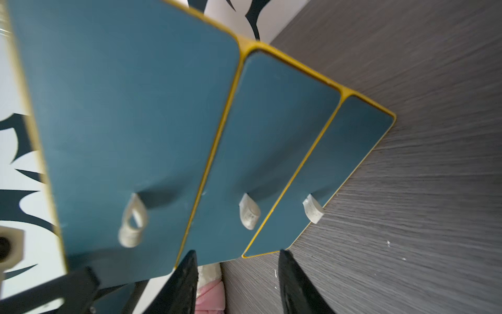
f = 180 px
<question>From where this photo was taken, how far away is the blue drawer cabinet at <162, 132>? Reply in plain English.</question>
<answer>Estimated at 8.4cm.</answer>
